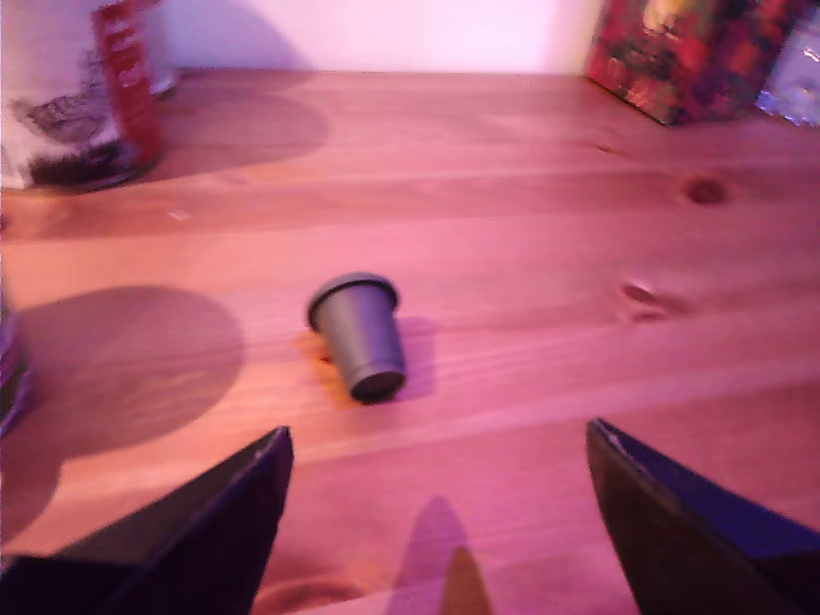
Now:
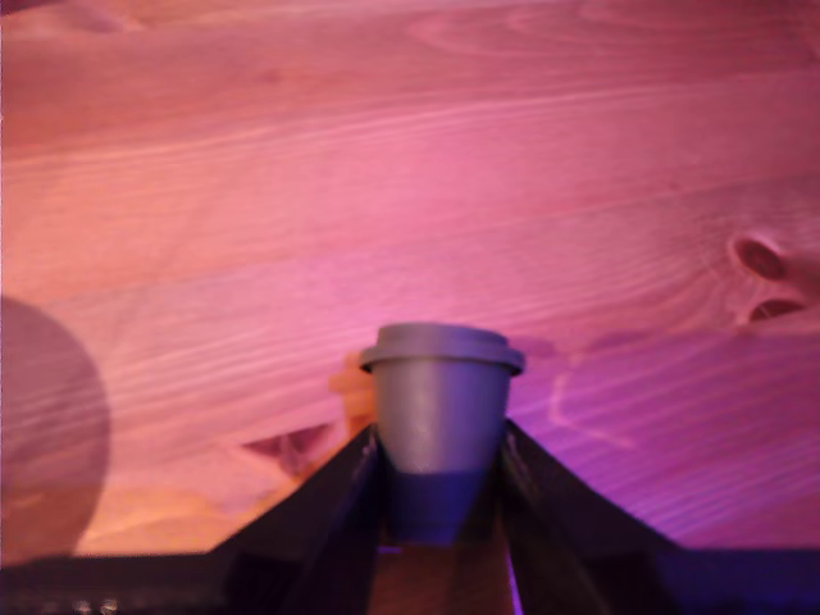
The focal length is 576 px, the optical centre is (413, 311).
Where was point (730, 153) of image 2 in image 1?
[618, 245]
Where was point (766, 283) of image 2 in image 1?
[641, 305]
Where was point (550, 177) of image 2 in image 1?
[502, 252]
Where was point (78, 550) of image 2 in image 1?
[224, 397]
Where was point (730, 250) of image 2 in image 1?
[618, 289]
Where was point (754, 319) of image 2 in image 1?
[633, 320]
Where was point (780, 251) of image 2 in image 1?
[650, 290]
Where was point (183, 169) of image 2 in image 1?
[285, 242]
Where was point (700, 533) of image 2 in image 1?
[596, 415]
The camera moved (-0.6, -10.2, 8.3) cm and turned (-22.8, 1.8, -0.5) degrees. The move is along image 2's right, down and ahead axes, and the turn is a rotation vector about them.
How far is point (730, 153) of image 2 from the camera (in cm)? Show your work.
In image 1: (618, 245)
Lens distortion: small
Corrected for the turn = (618, 245) rotated by (22.8, -1.8, 0.5) degrees = (626, -8)
Shift in y = -8 − 153 = -161 px
Pixels from centre = -8 − 311 = -319 px
Depth = (focal length × move down − pixels from centre × move ahead) / shift = (576 × (-10.2) − (-319) × 8.3) / (-161) = (-5875.2 − (-2647.7)) / (-161) = -3227.5 / (-161) = 20.0 cm
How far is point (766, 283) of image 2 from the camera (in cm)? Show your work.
In image 1: (641, 305)
Lens distortion: small
Corrected for the turn = (641, 305) rotated by (22.8, -1.8, 0.5) degrees = (640, 66)
Shift in y = 66 − 283 = -217 px
Pixels from centre = 66 − 311 = -245 px
Depth = (focal length × move down − pixels from centre × move ahead) / shift = (576 × (-10.2) − (-245) × 8.3) / (-217) = (-5875.2 − (-2033.5)) / (-217) = -3841.7 / (-217) = 17.7 cm
